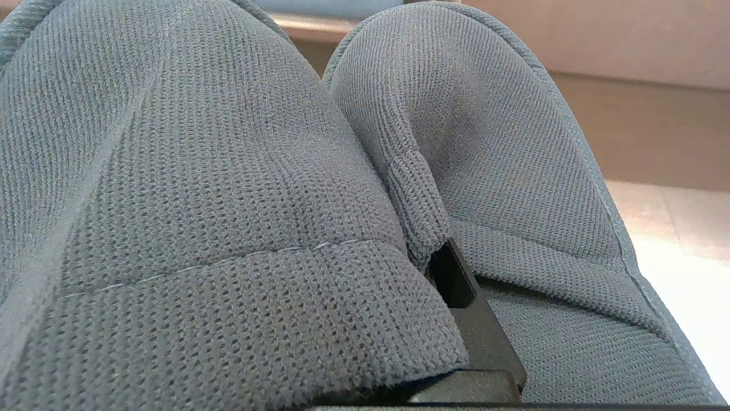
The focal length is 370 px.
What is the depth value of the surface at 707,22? 93.8cm or so.
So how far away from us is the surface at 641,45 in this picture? Approximately 101.1cm.
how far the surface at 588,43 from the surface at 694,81 That's roughly 36.7cm.
